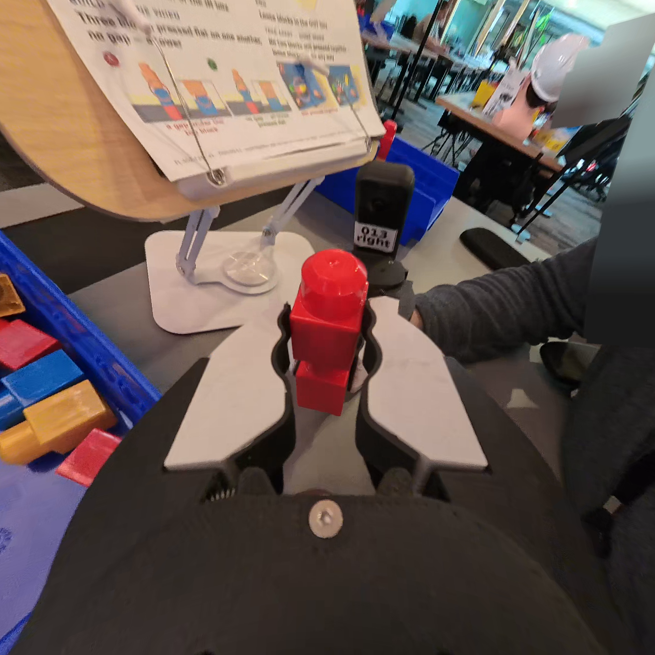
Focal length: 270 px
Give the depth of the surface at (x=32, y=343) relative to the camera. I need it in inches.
About 8.4 in
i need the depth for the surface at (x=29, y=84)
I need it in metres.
About 0.124 m
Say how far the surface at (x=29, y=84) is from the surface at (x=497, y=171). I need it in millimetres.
About 2221 mm
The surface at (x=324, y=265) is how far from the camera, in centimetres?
About 10.8 cm
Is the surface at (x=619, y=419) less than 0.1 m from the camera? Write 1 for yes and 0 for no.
0
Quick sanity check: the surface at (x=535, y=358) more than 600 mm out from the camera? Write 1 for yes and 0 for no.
0
